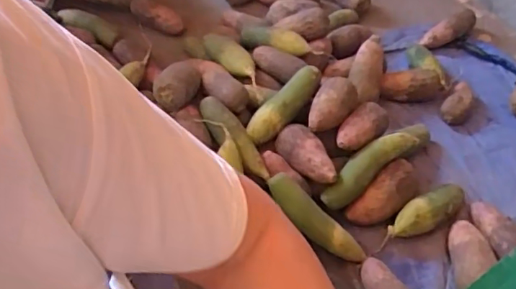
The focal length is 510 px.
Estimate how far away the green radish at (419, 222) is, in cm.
97.7
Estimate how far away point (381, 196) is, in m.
0.946
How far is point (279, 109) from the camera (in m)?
0.989
